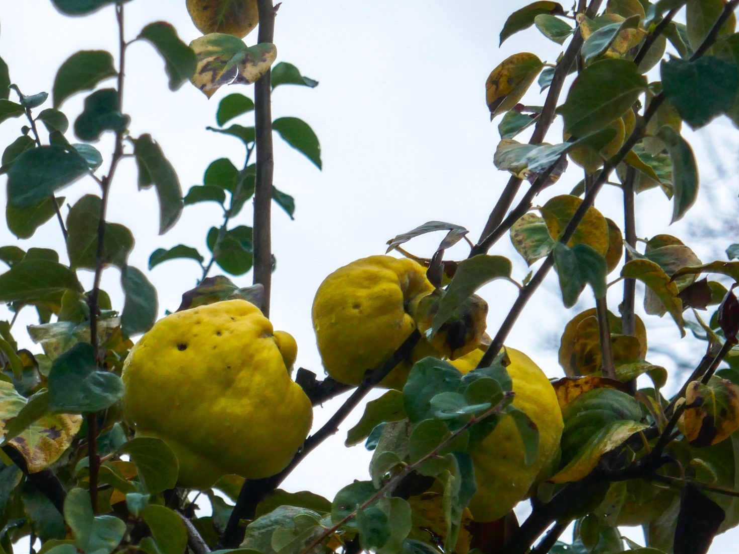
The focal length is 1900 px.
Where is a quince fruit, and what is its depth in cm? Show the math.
Position in the image: (218, 392)
Edge pixels: (151, 328), (289, 460)
Size in the image = √((289 - 151)² + (460 - 328)²) = 191 px
Actual size ≈ 10.4 cm
Depth = focal length × actual size / size in the image = 1900 × 10.4 / 191 = 103.5 cm
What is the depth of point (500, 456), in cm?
102.8
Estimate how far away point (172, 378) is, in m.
1.021
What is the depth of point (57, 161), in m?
0.912
